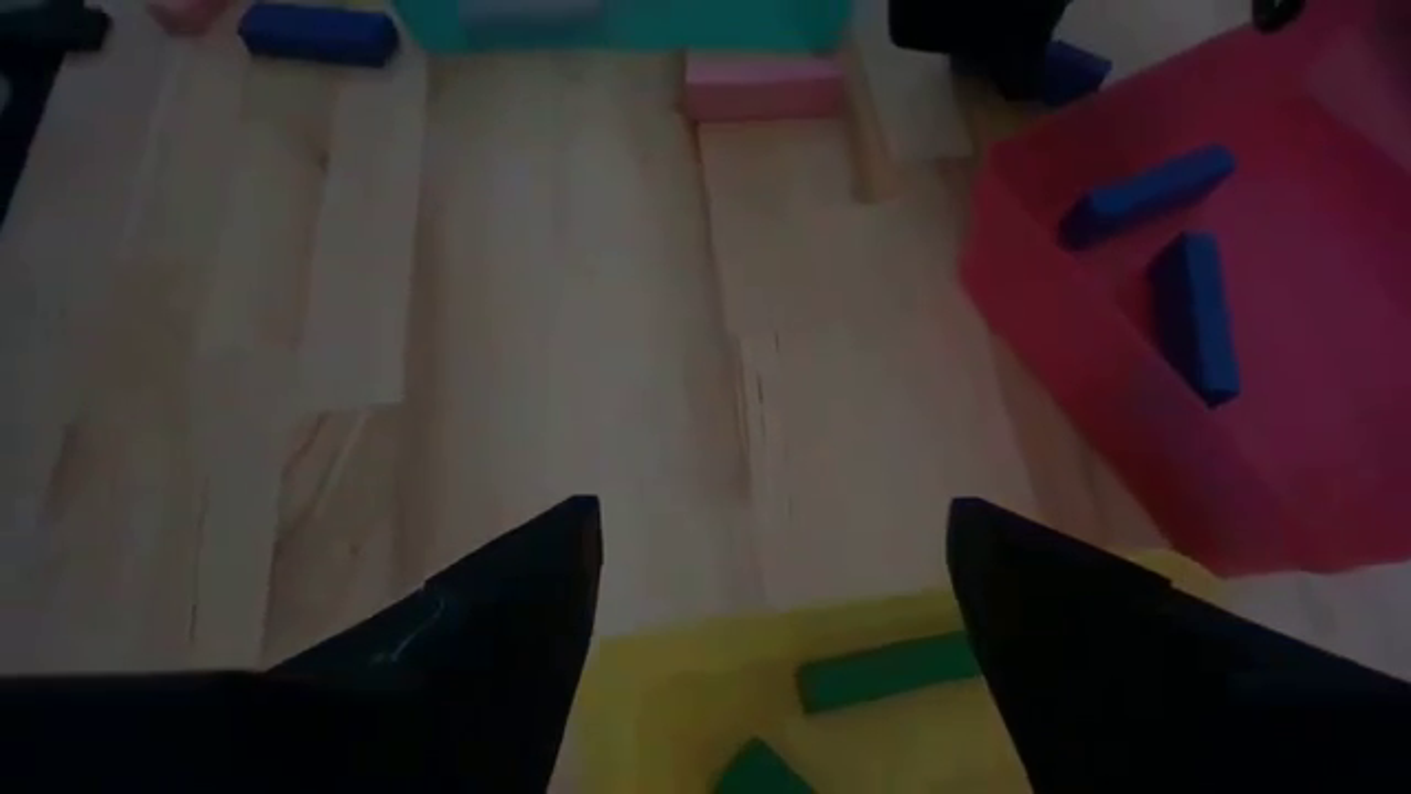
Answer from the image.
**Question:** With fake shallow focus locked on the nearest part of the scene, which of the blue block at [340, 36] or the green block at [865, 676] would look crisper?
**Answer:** The green block.

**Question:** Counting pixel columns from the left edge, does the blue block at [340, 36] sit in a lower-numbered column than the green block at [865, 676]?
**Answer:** Yes.

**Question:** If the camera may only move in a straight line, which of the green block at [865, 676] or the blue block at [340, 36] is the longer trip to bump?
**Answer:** The blue block.

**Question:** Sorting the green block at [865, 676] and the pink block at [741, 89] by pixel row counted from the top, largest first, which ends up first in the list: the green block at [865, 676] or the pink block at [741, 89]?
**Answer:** The green block.

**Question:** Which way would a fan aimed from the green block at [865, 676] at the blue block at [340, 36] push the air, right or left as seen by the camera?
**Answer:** Left.

